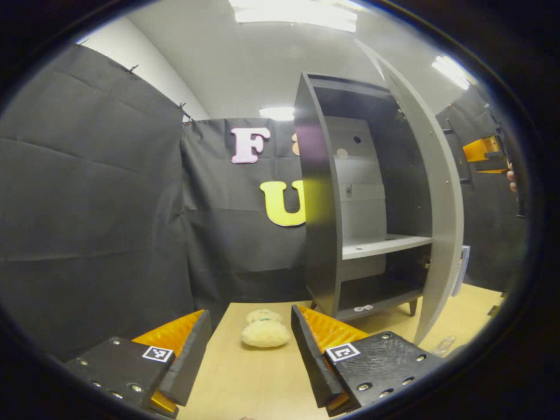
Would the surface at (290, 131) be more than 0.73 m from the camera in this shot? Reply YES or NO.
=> YES.
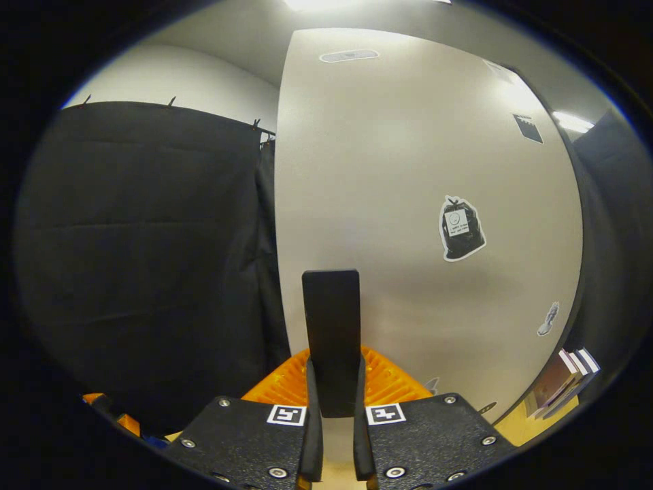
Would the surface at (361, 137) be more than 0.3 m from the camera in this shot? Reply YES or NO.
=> NO.
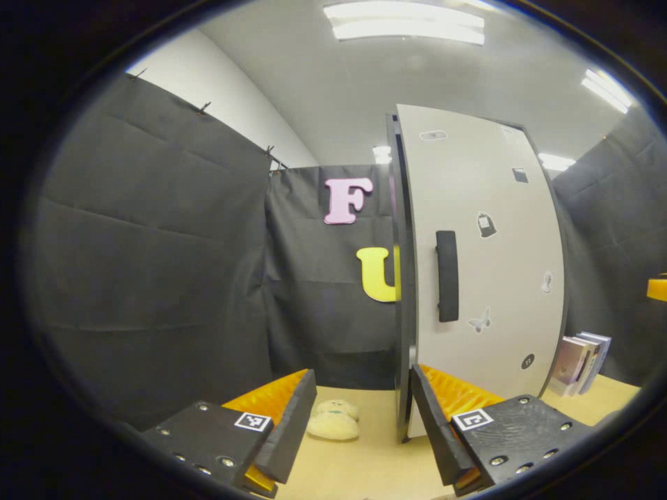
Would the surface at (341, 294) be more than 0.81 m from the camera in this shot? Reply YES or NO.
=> YES.
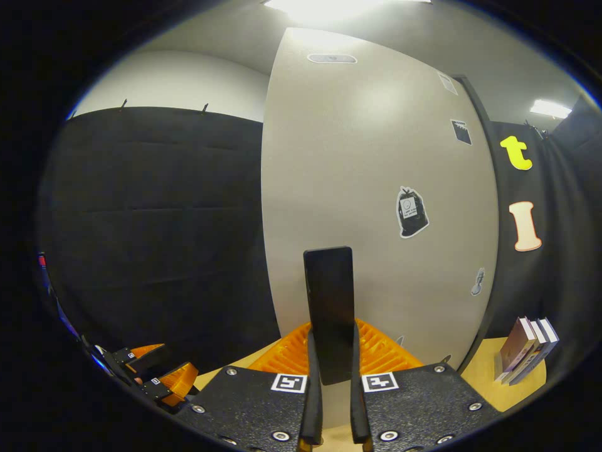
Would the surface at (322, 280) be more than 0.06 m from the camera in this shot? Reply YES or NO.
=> YES.
